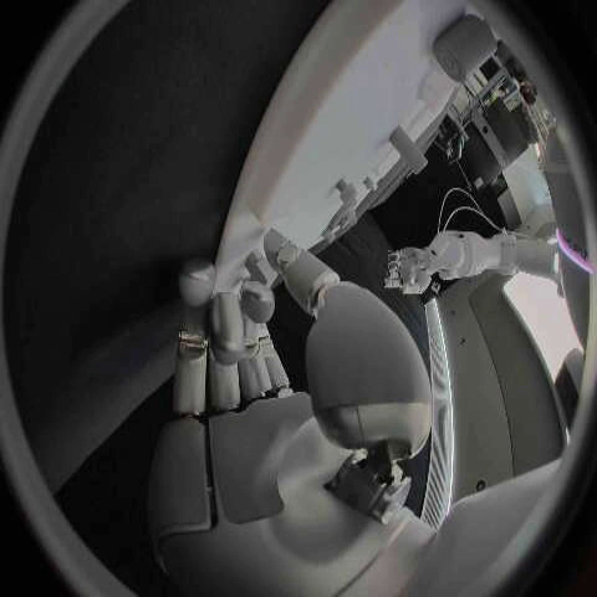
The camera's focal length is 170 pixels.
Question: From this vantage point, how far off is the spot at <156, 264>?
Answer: 0.066 metres

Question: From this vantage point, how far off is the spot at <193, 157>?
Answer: 0.046 metres

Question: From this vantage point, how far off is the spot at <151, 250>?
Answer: 0.059 metres

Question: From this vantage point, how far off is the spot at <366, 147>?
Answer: 0.098 metres

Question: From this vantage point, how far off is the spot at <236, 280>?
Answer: 0.147 metres

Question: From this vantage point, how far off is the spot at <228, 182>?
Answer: 0.068 metres

